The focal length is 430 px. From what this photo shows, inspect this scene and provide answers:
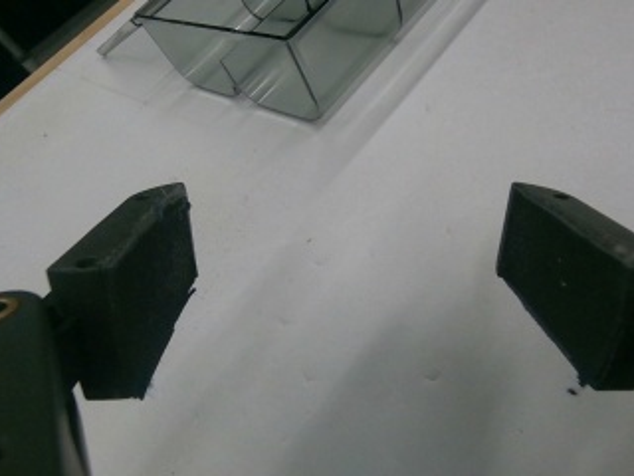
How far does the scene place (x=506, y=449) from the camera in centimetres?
10.1

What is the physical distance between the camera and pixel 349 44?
17.9 centimetres

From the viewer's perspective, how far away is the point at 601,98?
0.147m

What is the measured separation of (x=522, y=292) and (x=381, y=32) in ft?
0.468

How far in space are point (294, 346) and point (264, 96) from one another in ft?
0.404

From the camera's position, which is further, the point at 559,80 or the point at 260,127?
the point at 260,127

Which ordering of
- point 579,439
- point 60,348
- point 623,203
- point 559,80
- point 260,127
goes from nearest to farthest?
point 60,348 → point 579,439 → point 623,203 → point 559,80 → point 260,127

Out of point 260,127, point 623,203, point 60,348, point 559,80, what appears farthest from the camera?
point 260,127

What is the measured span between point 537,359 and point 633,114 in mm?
91

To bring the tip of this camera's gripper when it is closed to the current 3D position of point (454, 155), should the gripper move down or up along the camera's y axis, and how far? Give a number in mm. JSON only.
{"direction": "up", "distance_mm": 26}

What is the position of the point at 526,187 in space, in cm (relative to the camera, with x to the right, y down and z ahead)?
(4.7, -1.1, 9.6)

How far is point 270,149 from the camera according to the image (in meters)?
0.196

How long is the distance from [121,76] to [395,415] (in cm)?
29.0

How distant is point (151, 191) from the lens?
10.1cm

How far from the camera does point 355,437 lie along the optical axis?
0.378 ft

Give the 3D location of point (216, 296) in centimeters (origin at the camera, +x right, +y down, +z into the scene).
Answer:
(-3.7, 2.2, 15.9)

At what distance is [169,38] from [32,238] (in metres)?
0.125

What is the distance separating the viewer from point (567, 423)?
3.93 inches

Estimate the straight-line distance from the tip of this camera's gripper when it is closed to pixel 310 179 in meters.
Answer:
0.072

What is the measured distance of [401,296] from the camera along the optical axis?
133mm

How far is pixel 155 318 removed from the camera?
0.087 m

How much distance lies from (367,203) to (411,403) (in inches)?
2.84

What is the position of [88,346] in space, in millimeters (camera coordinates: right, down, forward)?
(-39, 18, 74)

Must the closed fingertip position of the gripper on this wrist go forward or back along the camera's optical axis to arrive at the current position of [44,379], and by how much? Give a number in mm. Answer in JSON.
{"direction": "back", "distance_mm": 52}

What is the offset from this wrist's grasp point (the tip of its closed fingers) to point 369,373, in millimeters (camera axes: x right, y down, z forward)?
(8, 43, 16)

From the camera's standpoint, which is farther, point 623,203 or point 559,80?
point 559,80

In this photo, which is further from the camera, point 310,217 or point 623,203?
point 310,217
